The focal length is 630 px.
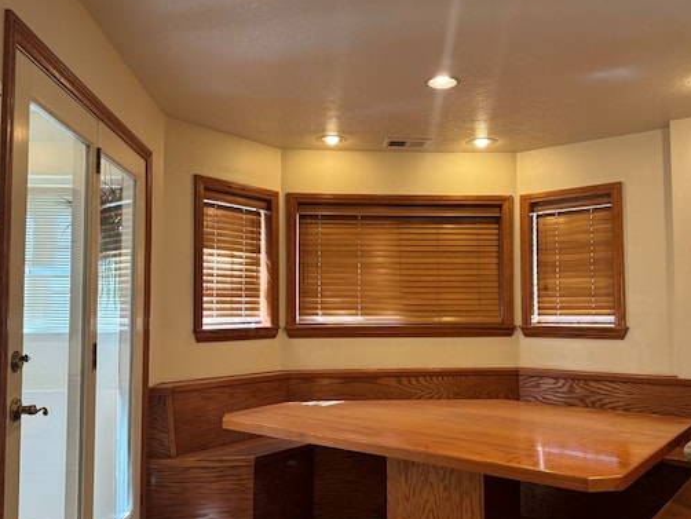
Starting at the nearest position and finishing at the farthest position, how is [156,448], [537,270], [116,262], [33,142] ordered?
[33,142] → [116,262] → [156,448] → [537,270]

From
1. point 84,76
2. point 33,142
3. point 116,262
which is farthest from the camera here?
point 116,262

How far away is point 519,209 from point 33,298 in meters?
3.15

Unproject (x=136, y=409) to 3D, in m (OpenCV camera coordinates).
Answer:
(-1.02, 0.74, 3.11)

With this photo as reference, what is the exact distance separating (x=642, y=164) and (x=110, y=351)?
313 centimetres

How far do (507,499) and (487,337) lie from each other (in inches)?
59.6

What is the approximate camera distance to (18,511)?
1.86 meters

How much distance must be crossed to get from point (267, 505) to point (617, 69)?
111 inches

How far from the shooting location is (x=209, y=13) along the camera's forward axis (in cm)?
230

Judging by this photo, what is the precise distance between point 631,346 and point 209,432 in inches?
99.5

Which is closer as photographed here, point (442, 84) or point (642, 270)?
point (442, 84)

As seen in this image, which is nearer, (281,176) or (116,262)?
(116,262)

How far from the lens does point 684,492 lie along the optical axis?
8.41ft

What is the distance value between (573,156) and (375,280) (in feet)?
4.96

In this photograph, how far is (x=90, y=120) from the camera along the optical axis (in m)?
2.42

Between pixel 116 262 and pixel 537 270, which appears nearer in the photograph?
pixel 116 262

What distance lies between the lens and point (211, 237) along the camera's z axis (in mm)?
3794

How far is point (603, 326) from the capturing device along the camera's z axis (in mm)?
3820

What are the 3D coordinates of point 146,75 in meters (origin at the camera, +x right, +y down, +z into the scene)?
(-0.91, -0.84, 2.93)

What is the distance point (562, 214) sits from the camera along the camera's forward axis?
4.08 metres

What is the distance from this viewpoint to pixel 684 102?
3.23m

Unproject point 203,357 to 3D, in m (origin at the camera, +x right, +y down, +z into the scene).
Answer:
(-0.82, 0.57, 3.66)

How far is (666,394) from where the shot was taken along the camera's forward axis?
11.5 feet
